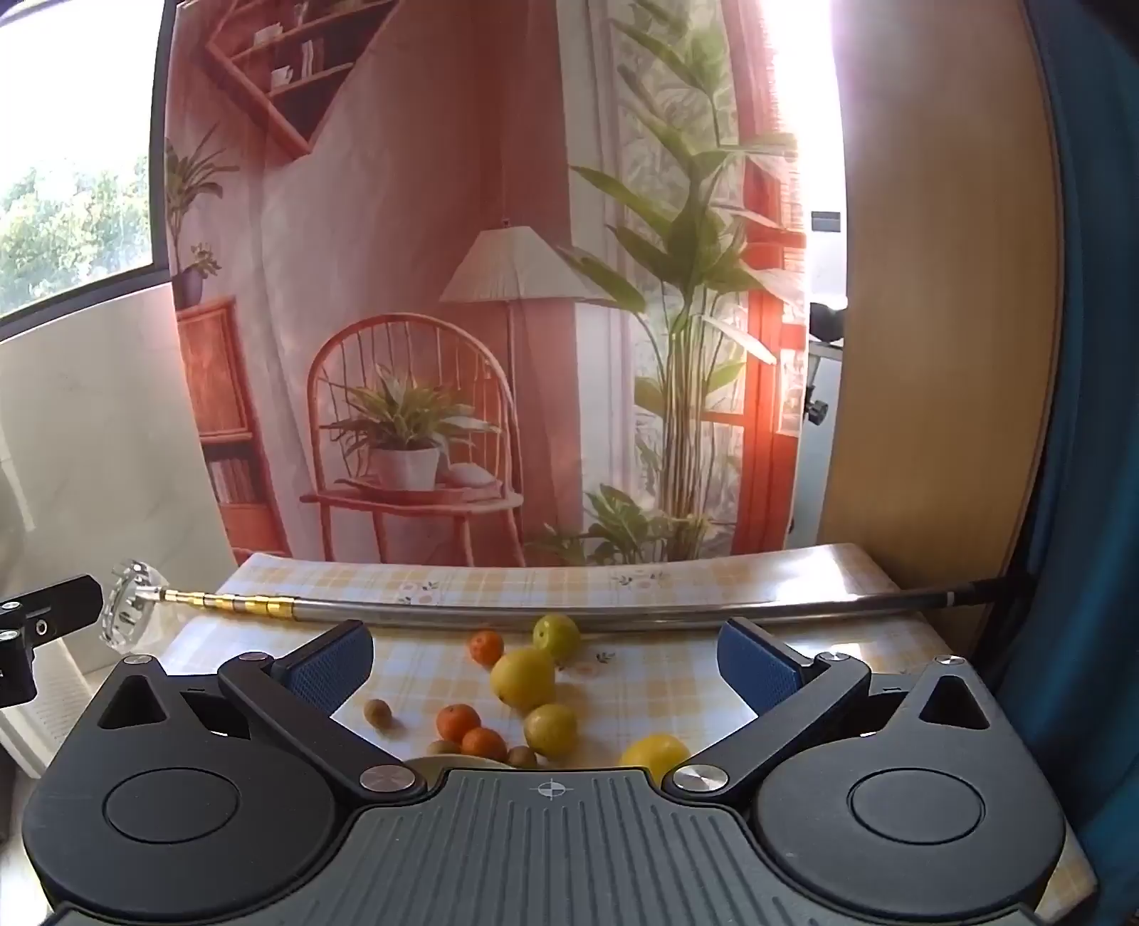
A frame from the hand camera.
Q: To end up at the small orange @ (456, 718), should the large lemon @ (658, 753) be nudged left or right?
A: Left
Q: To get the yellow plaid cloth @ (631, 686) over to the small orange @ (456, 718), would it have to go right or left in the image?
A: Left
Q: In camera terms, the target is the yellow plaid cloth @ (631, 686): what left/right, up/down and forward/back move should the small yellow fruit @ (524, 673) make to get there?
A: 10.1 cm to the right; 2.7 cm down; 3.4 cm forward
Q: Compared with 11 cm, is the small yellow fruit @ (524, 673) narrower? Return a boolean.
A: True
